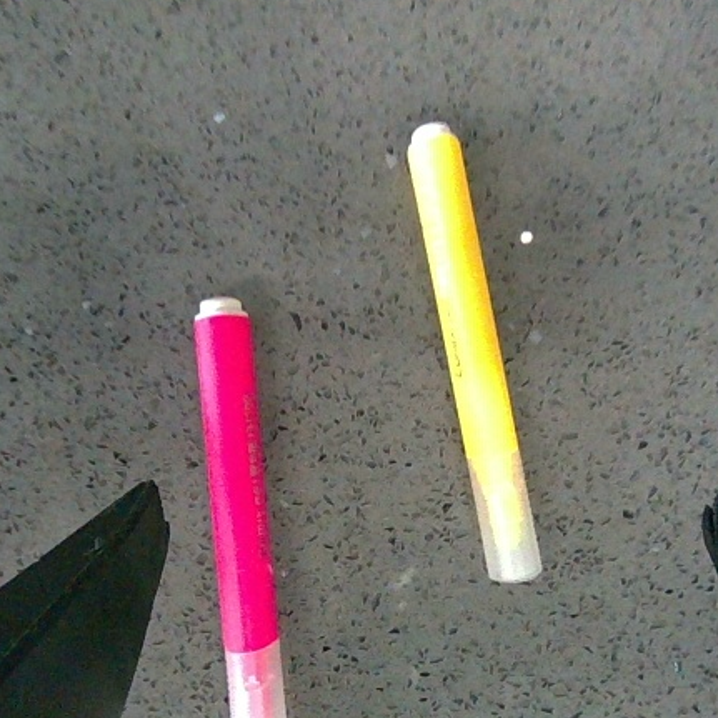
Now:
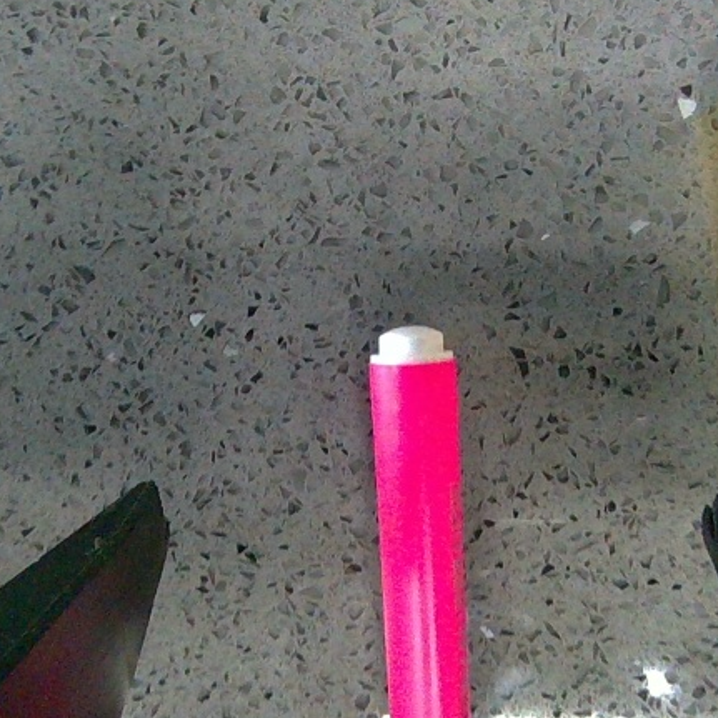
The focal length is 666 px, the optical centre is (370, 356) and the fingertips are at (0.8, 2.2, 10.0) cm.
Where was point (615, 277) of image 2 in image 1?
[353, 265]
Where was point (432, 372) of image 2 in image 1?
[234, 322]
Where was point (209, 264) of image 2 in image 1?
[94, 268]
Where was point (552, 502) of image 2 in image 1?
[322, 411]
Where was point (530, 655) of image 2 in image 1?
[314, 518]
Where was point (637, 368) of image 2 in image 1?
[371, 322]
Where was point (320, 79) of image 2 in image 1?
[164, 151]
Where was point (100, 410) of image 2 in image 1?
[21, 367]
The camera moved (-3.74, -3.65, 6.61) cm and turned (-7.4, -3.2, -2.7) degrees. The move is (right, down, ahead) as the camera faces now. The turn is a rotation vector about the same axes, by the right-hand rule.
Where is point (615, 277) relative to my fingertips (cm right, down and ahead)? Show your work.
Match in image 1: (353, 265)
Lens distortion: small
With the camera's turn undone = (353, 265) rotated by (7.4, 3.2, 2.7) degrees = (397, 175)
Parallax in x = 397 - 615 = -218 px
Pixels from centre = 397 - 370 = 27 px
Depth = (focal length * move right - pixels from centre * move ahead) / parallax = (666 * (-3.74) - 27 * 6.61) / (-218) = (-2490.84 - 178.47) / (-218) = -2669.31 / (-218) = 12.2 cm
Right of the camera = (x - centre x) * depth / focal length = (615 - 370) * 12.2 / 666 = 4.5 cm
Down from the camera = (y - centre y) * depth / focal length = (277 - 356) * 12.2 / 666 = -1.4 cm
From the fingertips = (right, down, depth) - fingertips = (4.5, -1.4, 12.2) - (0.8, 2.2, 10.0) = (3.7, -3.6, 2.2) cm
Between the fingers? no
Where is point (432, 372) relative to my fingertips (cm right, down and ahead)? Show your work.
Match in image 1: (234, 322)
Lens distortion: small
With the camera's turn undone = (234, 322) rotated by (7.4, 3.2, 2.7) degrees = (274, 230)
Parallax in x = 274 - 432 = -158 px
Pixels from centre = 274 - 370 = -96 px
Depth = (focal length * move right - pixels from centre * move ahead) / parallax = (666 * (-3.74) - (-96) * 6.61) / (-158) = (-2490.84 - (-634.56)) / (-158) = -1856.28 / (-158) = 11.7 cm
Right of the camera = (x - centre x) * depth / focal length = (432 - 370) * 11.7 / 666 = 1.1 cm
Down from the camera = (y - centre y) * depth / focal length = (372 - 356) * 11.7 / 666 = 0.3 cm
From the fingertips = (right, down, depth) - fingertips = (1.1, 0.3, 11.7) - (0.8, 2.2, 10.0) = (0.3, -1.9, 1.7) cm
Between the fingers? no
